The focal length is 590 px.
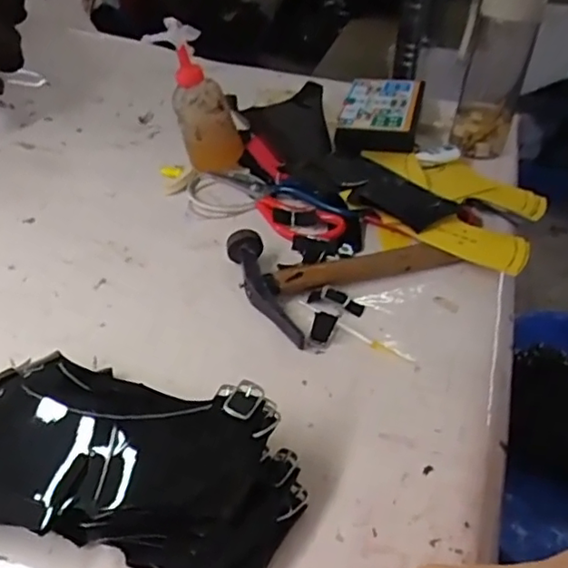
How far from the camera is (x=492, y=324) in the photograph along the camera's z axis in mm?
526

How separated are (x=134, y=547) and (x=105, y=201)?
1.320ft

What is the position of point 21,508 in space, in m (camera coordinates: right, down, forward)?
(-0.154, 0.132, 0.346)

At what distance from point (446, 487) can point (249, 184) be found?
1.281ft

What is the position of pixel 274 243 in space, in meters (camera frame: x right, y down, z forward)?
(-0.010, -0.040, 0.592)

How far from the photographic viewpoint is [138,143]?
2.433 feet

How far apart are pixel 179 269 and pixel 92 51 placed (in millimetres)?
507

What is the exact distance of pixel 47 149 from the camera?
28.69 inches

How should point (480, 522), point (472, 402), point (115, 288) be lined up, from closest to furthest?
1. point (480, 522)
2. point (472, 402)
3. point (115, 288)

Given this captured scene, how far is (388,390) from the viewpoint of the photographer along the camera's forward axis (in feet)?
1.512

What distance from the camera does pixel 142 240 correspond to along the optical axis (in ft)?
1.937

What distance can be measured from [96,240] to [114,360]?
166 millimetres

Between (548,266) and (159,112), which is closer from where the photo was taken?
(159,112)

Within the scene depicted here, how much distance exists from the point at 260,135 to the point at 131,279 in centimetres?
24.7

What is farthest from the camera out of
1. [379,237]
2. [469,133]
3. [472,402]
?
[469,133]

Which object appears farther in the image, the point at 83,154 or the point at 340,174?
the point at 83,154

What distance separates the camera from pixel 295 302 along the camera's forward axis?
0.529 metres

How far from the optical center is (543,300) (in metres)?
1.472

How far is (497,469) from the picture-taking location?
0.424 metres

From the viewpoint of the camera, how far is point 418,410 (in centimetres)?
44.8

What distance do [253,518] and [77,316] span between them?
0.251m

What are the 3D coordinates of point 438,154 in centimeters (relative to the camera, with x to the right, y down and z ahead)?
(18.0, -15.0, 68.6)

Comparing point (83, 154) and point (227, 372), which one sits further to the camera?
point (83, 154)
